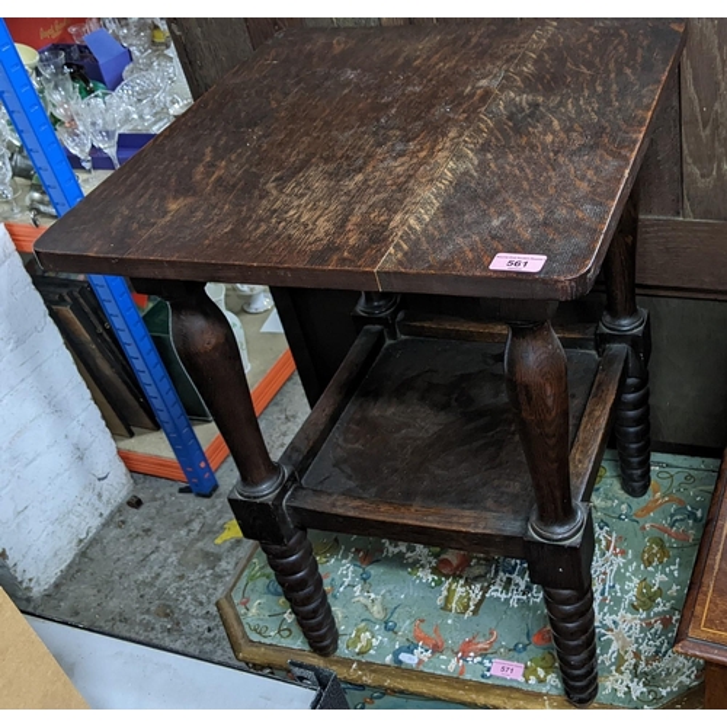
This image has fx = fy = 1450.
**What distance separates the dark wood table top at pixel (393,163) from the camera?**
1463 mm

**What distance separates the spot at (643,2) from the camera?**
1562 mm

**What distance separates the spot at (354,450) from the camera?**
1706 mm

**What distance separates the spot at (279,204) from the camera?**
1444 mm

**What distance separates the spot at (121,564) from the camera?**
2153 mm

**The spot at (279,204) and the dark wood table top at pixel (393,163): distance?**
122 mm

